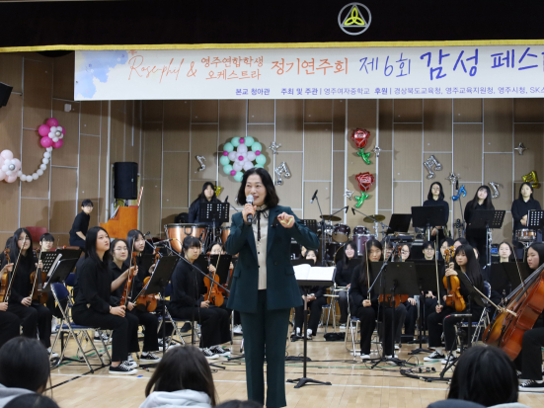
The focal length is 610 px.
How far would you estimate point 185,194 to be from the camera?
1317 centimetres

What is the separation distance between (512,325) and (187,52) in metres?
5.91

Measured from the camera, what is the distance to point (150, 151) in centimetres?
1338

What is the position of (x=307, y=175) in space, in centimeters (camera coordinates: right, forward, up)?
(75, 1292, 61)

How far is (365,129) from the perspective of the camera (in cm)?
1282

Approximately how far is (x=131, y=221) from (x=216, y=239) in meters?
1.61

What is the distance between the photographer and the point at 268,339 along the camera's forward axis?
338 cm

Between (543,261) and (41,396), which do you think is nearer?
(41,396)

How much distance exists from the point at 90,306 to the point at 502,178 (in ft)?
31.4

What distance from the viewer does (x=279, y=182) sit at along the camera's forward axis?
1291cm

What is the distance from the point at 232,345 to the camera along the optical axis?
7.23 meters

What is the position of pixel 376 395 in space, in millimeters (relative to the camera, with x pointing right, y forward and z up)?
(824, 4792, -1508)

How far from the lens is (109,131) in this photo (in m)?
12.0

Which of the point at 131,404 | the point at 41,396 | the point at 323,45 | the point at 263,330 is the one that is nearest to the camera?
the point at 41,396

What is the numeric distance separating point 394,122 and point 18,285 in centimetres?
891

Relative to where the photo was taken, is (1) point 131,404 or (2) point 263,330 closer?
(2) point 263,330

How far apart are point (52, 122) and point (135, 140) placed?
238 cm

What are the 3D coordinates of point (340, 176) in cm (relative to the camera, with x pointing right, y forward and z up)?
(144, 1283, 58)

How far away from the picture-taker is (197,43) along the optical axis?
8621 mm

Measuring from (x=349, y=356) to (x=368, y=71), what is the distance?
395cm

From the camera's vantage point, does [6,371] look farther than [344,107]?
No

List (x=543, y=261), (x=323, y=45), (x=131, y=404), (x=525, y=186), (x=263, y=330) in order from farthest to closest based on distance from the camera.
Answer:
(x=525, y=186)
(x=323, y=45)
(x=543, y=261)
(x=131, y=404)
(x=263, y=330)

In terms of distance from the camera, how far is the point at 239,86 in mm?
8698
